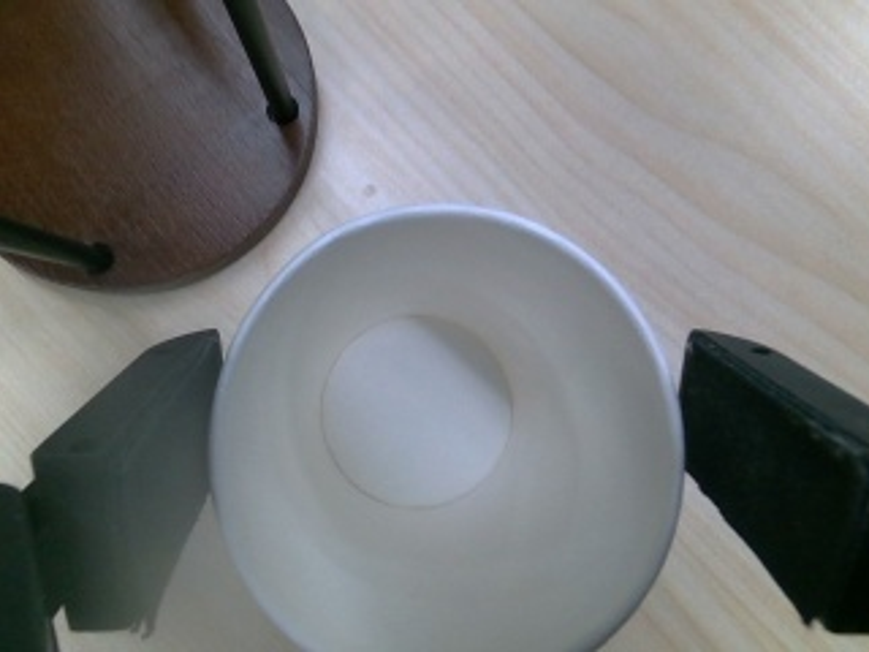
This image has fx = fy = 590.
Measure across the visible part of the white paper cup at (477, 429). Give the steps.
True span ~ 6.9 cm
Edges: (213, 429), (680, 429)
Span in the image = 680 - 213 = 467 px
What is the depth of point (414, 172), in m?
0.17
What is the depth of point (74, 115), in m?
0.16
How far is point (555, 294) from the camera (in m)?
0.10
